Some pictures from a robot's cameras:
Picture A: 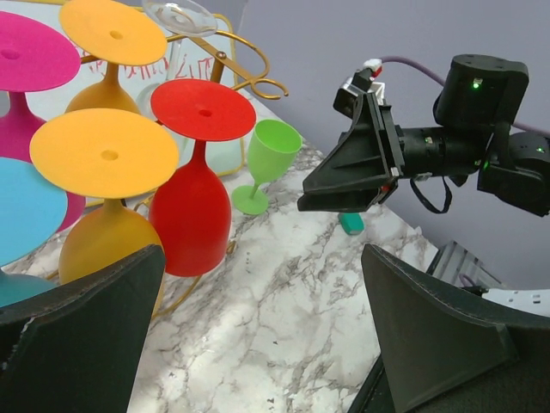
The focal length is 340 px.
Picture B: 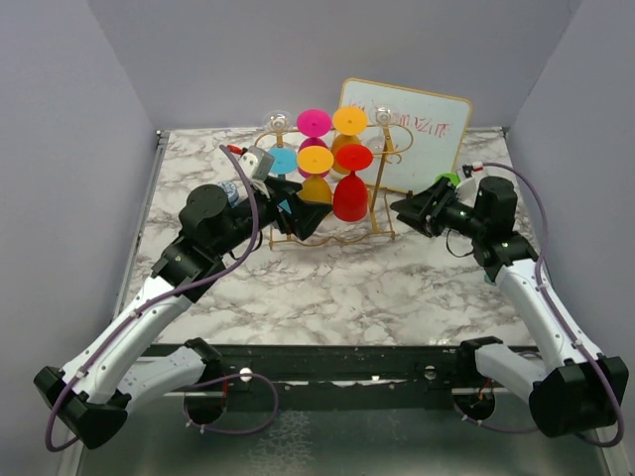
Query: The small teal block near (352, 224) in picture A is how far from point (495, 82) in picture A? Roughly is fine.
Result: roughly 427 mm
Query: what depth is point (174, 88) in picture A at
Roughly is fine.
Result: roughly 248 mm
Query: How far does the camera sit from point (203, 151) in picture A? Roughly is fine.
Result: roughly 271 mm
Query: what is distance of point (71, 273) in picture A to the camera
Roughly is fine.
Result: roughly 239 mm
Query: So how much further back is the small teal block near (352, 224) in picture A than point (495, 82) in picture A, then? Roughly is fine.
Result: roughly 400 mm
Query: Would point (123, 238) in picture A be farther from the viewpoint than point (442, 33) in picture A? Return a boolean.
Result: false
